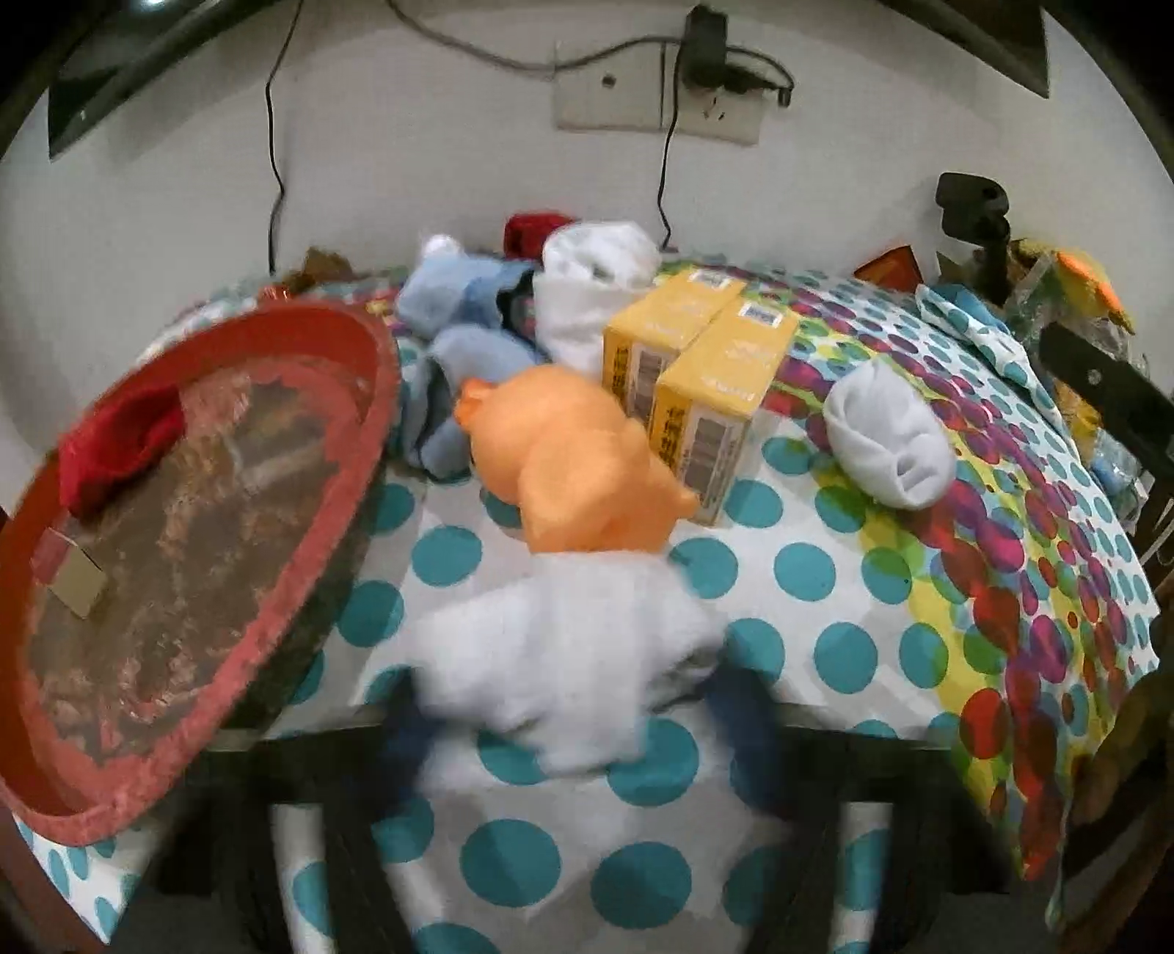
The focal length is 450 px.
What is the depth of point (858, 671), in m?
0.115
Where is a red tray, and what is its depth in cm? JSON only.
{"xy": [353, 456], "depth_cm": 12.3}
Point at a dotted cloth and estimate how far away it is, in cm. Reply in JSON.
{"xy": [808, 573], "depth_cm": 14.0}
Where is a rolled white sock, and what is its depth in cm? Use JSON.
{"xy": [888, 441], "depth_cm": 13.3}
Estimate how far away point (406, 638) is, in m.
0.126
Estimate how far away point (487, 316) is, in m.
0.184
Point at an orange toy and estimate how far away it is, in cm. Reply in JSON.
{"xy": [580, 470], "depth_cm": 10.8}
